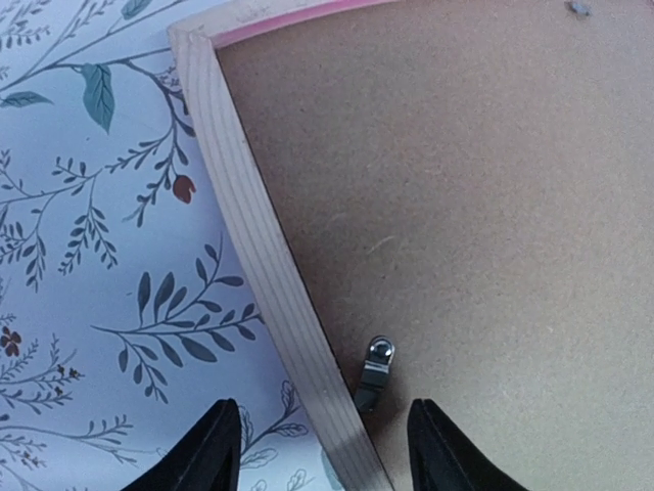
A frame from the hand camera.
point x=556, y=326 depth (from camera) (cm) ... 10.9
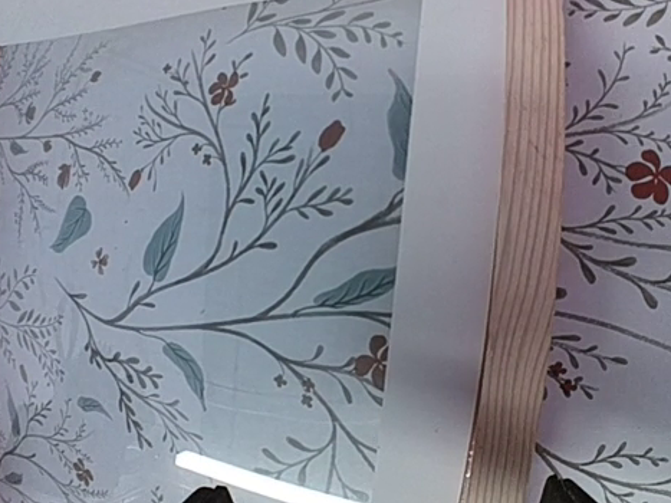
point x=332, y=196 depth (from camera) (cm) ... 14.4
